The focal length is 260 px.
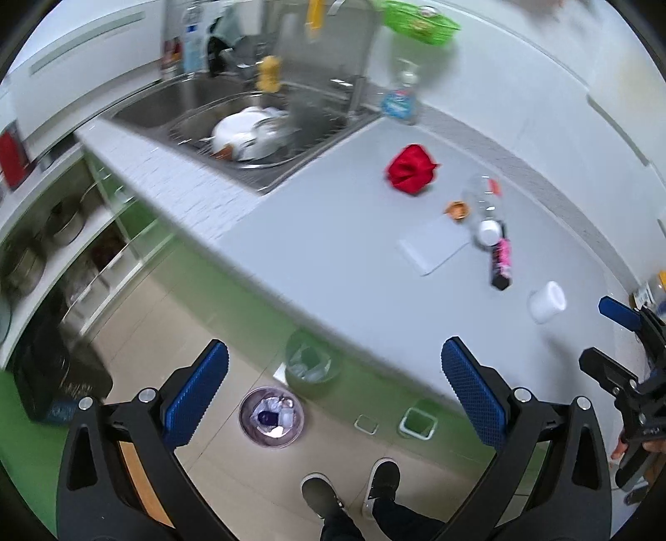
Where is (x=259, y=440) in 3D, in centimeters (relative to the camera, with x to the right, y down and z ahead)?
(-24.7, 58.2, 71.0)

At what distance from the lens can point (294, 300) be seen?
9.00 inches

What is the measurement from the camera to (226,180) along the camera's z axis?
30.5 cm

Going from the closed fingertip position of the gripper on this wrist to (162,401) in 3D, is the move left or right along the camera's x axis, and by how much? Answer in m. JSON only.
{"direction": "left", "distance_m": 0.055}

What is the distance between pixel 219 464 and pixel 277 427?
29.2 cm

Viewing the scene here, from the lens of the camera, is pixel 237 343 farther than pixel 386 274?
Yes

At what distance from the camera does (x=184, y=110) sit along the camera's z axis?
681 millimetres

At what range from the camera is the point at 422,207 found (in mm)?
336

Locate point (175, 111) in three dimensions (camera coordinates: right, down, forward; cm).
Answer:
(-55.5, -56.2, 65.3)

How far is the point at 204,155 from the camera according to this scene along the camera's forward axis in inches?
12.88

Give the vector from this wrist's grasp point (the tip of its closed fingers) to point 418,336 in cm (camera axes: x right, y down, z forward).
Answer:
(8.2, 2.8, 9.7)

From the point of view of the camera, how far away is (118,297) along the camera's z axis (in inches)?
36.09

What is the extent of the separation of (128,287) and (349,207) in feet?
4.025

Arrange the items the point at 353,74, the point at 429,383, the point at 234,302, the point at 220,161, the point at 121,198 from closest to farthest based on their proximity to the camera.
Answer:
the point at 429,383 < the point at 220,161 < the point at 353,74 < the point at 121,198 < the point at 234,302

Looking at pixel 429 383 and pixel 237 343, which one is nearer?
pixel 429 383

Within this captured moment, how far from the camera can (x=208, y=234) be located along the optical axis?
0.828 feet

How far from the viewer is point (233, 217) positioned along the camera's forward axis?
10.68 inches

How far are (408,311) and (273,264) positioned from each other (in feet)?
0.459

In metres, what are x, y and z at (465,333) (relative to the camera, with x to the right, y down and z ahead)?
(0.140, 0.066, 0.237)

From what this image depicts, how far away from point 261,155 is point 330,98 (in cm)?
27.5

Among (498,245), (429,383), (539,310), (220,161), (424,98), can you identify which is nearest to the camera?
(429,383)

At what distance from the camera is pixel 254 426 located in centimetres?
76.3

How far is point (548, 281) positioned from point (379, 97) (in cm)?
54.1

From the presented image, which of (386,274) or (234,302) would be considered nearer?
(386,274)

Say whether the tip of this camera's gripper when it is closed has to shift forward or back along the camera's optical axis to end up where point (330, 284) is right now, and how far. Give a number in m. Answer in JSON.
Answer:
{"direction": "forward", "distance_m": 0.113}

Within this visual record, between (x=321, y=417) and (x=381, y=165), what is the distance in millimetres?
887

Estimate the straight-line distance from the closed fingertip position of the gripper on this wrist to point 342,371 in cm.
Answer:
91.9
